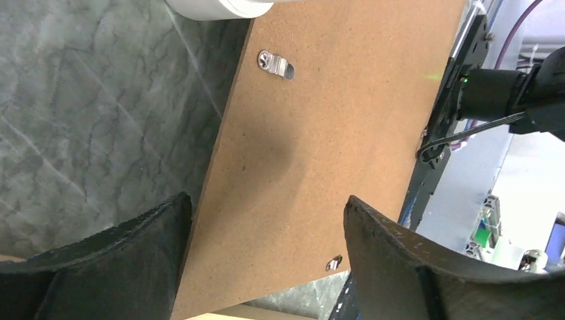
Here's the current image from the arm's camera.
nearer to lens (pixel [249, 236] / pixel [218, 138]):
pixel [218, 138]
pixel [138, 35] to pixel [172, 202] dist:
7 cm
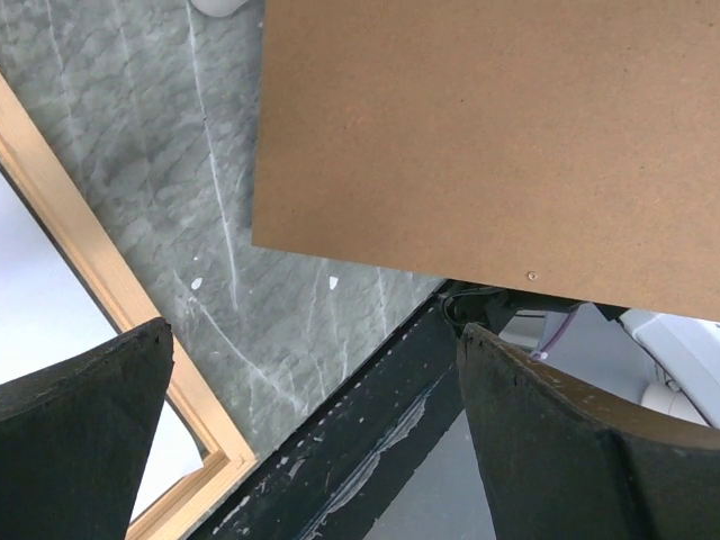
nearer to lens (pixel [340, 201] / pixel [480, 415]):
pixel [480, 415]
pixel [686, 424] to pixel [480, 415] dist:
5 cm
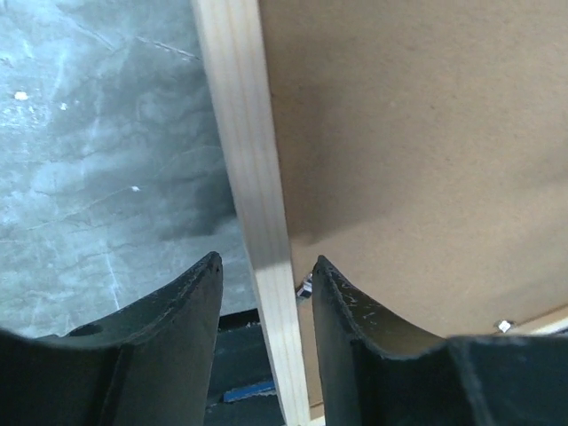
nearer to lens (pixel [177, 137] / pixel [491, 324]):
pixel [177, 137]
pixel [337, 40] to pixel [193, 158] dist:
6 cm
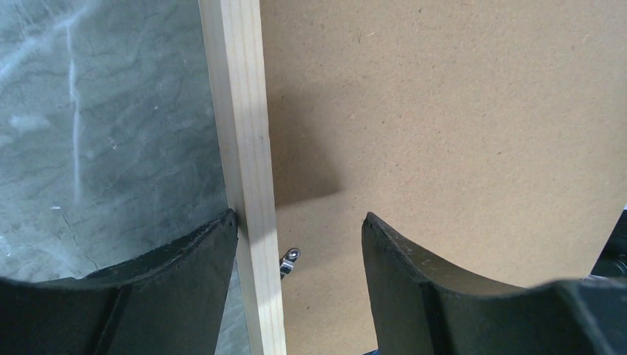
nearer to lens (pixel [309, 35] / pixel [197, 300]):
pixel [197, 300]
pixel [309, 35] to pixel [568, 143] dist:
22 cm
